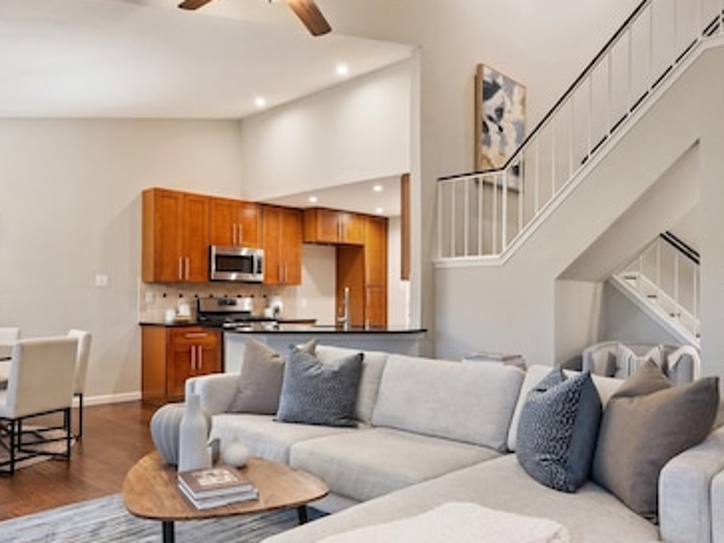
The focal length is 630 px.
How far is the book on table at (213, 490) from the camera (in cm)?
215.8
